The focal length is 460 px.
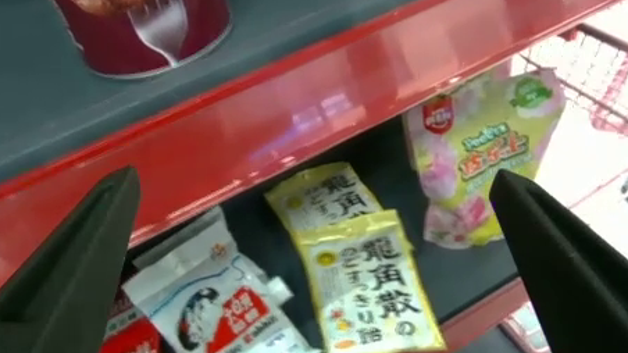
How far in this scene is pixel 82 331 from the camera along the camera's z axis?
0.285 feet

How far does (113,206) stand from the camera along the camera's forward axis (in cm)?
10.6

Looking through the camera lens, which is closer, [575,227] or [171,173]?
[575,227]

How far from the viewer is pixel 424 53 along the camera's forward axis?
20.0cm

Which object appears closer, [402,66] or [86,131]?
[86,131]

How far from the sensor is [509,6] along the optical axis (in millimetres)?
213

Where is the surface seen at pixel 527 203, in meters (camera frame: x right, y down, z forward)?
(0.053, 0.007, 0.118)

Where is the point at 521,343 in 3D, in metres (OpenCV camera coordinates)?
(0.384, 0.312, 0.863)

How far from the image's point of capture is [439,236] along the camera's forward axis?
1.915ft

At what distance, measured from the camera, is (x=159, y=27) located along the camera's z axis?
0.165m

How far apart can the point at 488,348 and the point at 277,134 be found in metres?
0.843

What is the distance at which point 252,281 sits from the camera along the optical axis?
1.731 ft

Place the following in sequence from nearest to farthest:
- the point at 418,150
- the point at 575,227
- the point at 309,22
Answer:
the point at 575,227
the point at 309,22
the point at 418,150

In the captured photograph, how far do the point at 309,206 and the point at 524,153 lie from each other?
0.879 ft

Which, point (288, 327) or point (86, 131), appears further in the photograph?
point (288, 327)

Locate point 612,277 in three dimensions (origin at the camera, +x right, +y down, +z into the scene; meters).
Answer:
(0.059, 0.020, 0.095)

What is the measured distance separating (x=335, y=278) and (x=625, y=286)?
464 millimetres

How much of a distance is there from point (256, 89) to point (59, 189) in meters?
0.078

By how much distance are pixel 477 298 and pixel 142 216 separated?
475 millimetres

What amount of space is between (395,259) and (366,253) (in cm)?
3.5

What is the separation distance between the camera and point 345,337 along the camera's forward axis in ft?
1.628

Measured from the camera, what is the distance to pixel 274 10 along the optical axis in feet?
0.629

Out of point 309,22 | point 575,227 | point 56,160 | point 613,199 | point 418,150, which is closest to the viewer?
point 575,227
